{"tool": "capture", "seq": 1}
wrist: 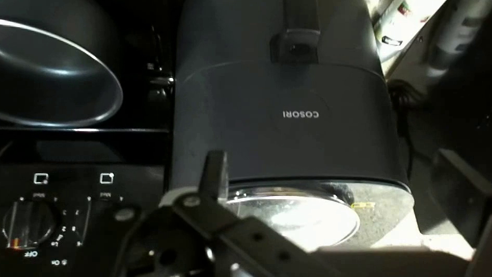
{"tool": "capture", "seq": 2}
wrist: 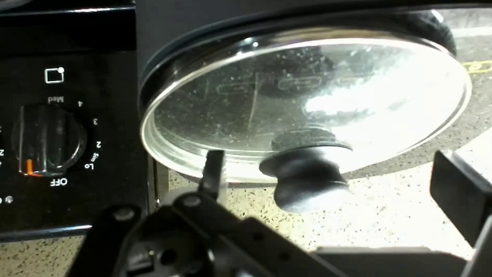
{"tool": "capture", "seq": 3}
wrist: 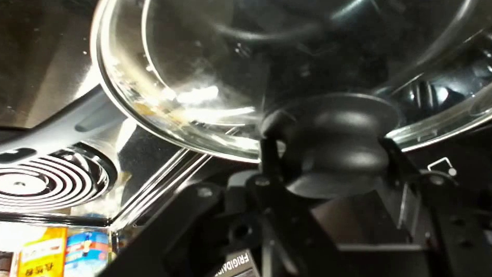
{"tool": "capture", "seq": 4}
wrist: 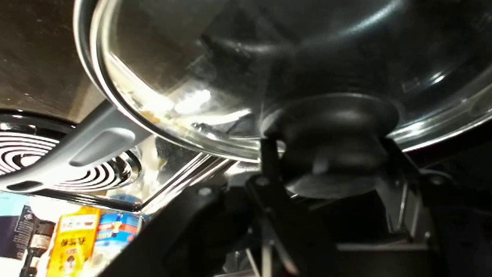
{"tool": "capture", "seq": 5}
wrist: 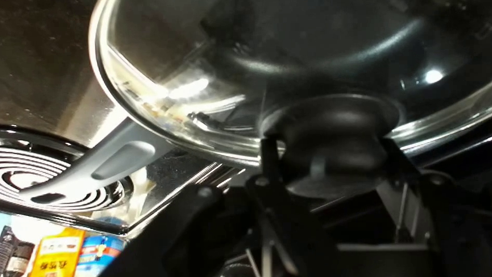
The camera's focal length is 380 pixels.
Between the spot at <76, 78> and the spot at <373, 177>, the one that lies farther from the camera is the spot at <76, 78>.
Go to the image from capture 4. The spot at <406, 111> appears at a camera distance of 181 millimeters.
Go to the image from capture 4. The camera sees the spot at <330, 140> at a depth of 156 millimeters.
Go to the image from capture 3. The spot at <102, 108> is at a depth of 253 millimeters.
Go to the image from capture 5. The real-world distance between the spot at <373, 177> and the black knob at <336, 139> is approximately 21 millimeters.
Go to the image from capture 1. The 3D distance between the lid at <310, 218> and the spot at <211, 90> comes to 160 millimeters.
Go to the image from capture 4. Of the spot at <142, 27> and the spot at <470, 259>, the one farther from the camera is the spot at <142, 27>.
